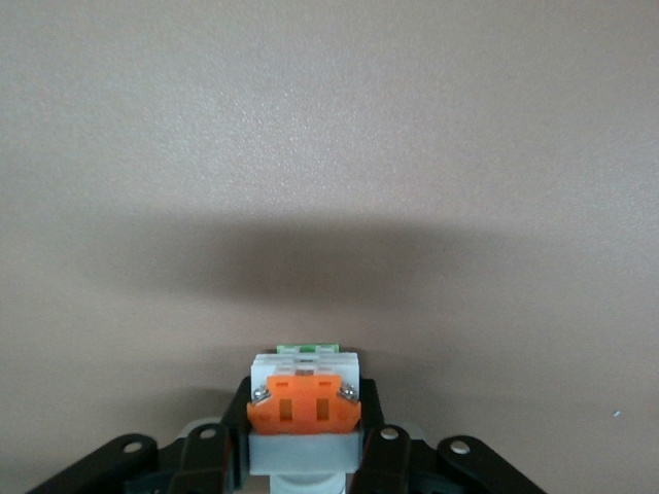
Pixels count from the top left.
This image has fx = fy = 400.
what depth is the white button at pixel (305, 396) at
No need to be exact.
13 cm.

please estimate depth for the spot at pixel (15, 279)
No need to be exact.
14 cm.

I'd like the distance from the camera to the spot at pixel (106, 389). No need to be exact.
15 cm.

